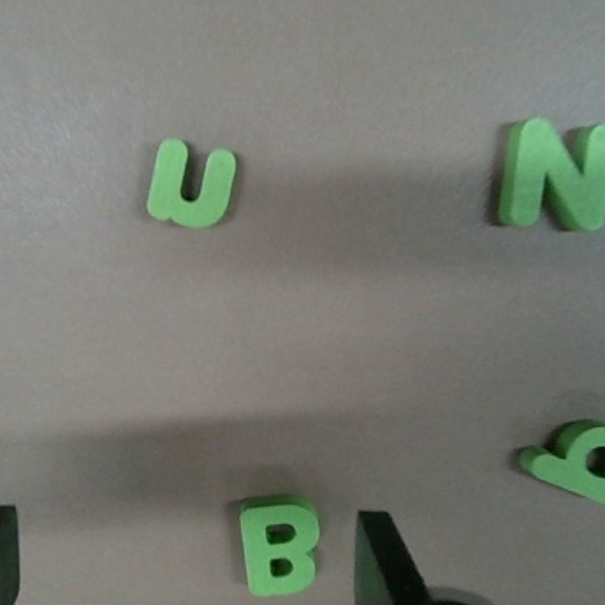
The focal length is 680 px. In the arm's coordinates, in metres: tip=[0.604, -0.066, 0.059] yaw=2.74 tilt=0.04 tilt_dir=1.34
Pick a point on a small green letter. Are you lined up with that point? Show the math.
Small green letter: at (280, 528)
Where the gripper would land: (195, 463)
Error right in the image ~ 0.028 m
Error up in the image ~ -0.023 m
Image right, in the arm's axes = (cos(yaw), sin(yaw)) = (cos(2.74), sin(2.74)) = (-0.920, 0.391)
Image up, in the arm's axes = (-sin(yaw), cos(yaw)) = (-0.391, -0.920)
Move = error right * image right + error up * image up = 0.028 * (-0.920, 0.391) + (-0.023) * (-0.391, -0.920) = (-0.017, 0.032) m
Goal = tip + move = (0.604, -0.066) + (-0.017, 0.032) = (0.587, -0.034) m
Length of the move = sqrt((-0.017)**2 + 0.032**2) = 0.036 m
Lined up (within 0.02 m)? 0.036 >= 0.02, so no
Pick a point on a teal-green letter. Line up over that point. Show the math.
Teal-green letter: at (537, 164)
Where the gripper would land: (195, 463)
Error right in the image ~ 0.104 m
Error up in the image ~ 0.093 m
Image right, in the arm's axes = (cos(yaw), sin(yaw)) = (cos(2.74), sin(2.74)) = (-0.920, 0.391)
Image up, in the arm's axes = (-sin(yaw), cos(yaw)) = (-0.391, -0.920)
Move = error right * image right + error up * image up = 0.104 * (-0.920, 0.391) + 0.093 * (-0.391, -0.920) = (-0.132, -0.045) m
Goal = tip + move = (0.604, -0.066) + (-0.132, -0.045) = (0.472, -0.111) m
Length of the move = sqrt((-0.132)**2 + (-0.045)**2) = 0.139 m
Lined up before the move (within 0.02 m)? 0.139 >= 0.02, so no
